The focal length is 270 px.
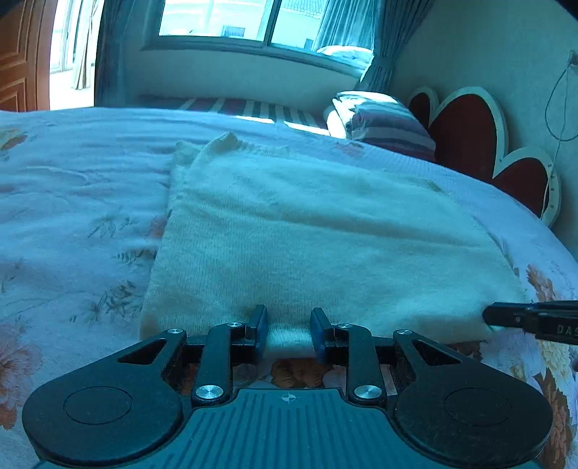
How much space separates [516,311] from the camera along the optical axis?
162mm

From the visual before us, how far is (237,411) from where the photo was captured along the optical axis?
0.188 feet

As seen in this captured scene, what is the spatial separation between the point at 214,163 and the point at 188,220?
107 millimetres

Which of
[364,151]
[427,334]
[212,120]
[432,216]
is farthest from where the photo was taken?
[364,151]

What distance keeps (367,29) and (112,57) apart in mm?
2375

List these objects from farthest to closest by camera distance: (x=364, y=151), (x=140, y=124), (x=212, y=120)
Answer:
(x=364, y=151) → (x=212, y=120) → (x=140, y=124)

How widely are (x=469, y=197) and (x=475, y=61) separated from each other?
56.18 inches

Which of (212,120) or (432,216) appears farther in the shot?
(212,120)

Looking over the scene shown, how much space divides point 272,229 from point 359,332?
131mm

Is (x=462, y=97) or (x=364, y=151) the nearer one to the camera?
(x=364, y=151)

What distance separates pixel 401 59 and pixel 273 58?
0.929 m

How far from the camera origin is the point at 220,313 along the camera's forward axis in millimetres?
149

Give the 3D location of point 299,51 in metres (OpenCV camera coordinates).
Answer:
(0.071, -1.391, 1.534)

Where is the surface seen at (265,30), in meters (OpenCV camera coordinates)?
(-0.167, -1.510, 1.419)

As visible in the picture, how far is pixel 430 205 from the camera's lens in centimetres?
32.0

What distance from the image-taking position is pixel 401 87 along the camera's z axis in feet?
5.380

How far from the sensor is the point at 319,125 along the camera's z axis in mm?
1622

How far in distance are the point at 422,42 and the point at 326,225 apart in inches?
81.62

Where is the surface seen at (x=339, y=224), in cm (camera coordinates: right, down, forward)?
(4.5, -2.1, 23.8)

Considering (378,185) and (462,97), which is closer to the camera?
(378,185)

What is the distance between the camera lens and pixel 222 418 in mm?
54

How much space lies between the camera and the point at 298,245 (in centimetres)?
20.8

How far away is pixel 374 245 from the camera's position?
0.233m
